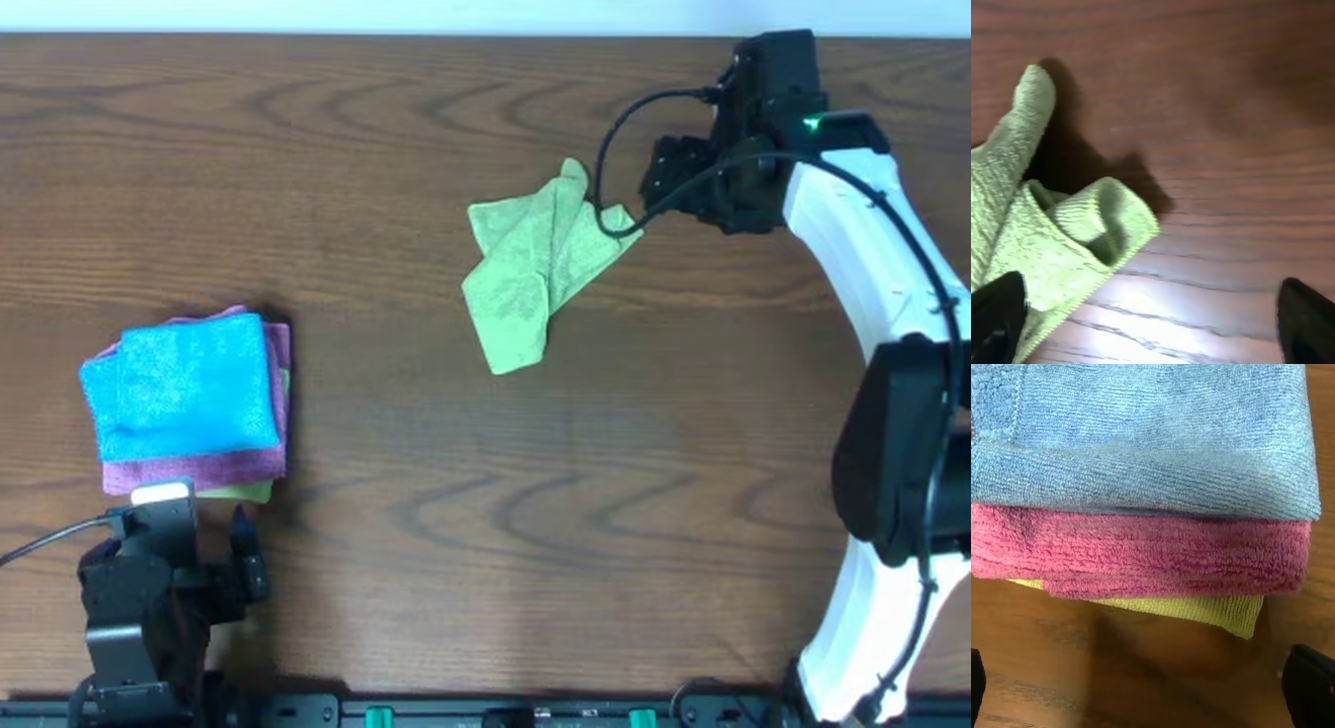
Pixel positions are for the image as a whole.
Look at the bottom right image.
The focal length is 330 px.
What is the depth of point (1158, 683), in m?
0.17
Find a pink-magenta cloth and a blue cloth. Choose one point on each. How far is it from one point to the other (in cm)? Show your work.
Pink-magenta cloth: at (1135, 551), depth ≈ 14.3 cm
Blue cloth: at (1145, 434), depth ≈ 14.3 cm
Gap across the image ≈ 5.1 cm
Depth gap = 14.3 - 14.3 = 0.0 cm
Distance = √(gap across the image² + depth gap²) = √(5.1² + 0.0²) = 5.1 cm
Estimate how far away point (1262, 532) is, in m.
0.14
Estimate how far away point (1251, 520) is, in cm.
13.9
